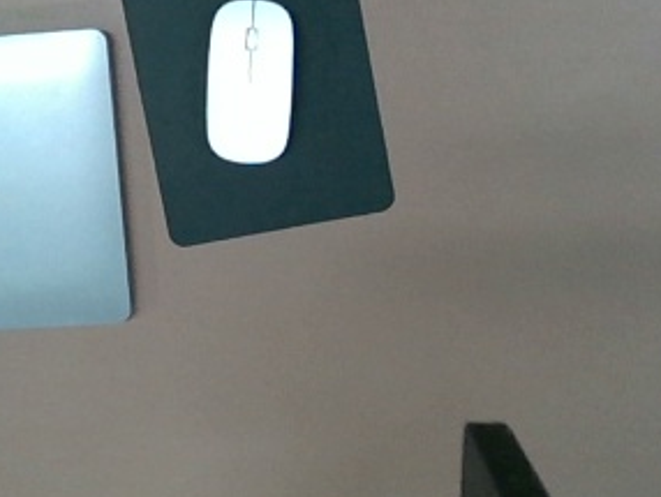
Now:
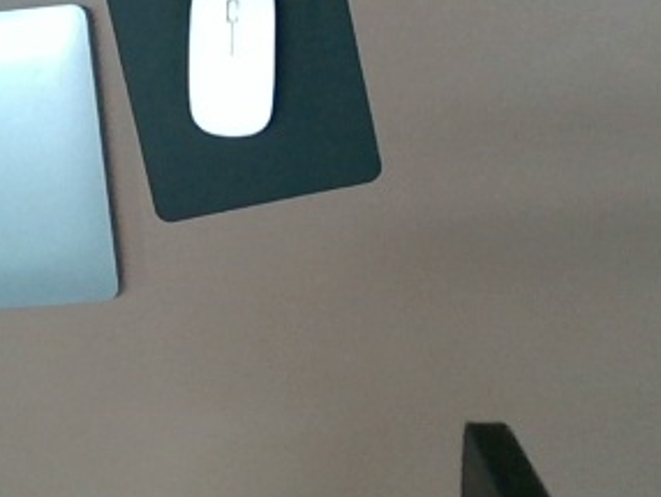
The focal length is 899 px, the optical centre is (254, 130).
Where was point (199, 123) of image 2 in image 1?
[216, 149]
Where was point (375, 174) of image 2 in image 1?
[388, 203]
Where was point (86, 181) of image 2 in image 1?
[101, 204]
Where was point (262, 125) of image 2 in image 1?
[277, 153]
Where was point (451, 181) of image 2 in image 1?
[463, 212]
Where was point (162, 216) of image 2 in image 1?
[176, 240]
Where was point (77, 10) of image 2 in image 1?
[97, 35]
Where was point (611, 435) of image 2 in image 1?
[615, 467]
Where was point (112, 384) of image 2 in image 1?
[121, 406]
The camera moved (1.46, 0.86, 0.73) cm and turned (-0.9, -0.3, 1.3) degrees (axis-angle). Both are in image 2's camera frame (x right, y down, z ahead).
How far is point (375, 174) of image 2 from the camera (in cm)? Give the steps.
Match in image 1: (388, 203)
Lens distortion: small
Without the rotation = (388, 203) rotated by (0.9, 0.3, -1.3) degrees = (394, 186)
Disparity in x = 394 − 375 = 19 px
Pixels from centre = 394 − 254 = 140 px
Depth = (focal length × move right − pixels from centre × move ahead) ÷ disparity = (899 × 1.46 − 140 × 0.73) ÷ 19 = (1312.54 − 102.2) ÷ 19 = 1210.34 ÷ 19 = 63.7 cm
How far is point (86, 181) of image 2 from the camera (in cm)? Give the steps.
Match in image 1: (101, 204)
Lens distortion: small
Without the rotation = (101, 204) rotated by (0.9, 0.3, -1.3) degrees = (108, 193)
Disparity in x = 108 − 86 = 22 px
Pixels from centre = 108 − 254 = -146 px
Depth = (focal length × move right − pixels from centre × move ahead) ÷ disparity = (899 × 1.46 − (-146) × 0.73) ÷ 22 = (1312.54 − (-106.58)) ÷ 22 = 1419.12 ÷ 22 = 64.5 cm
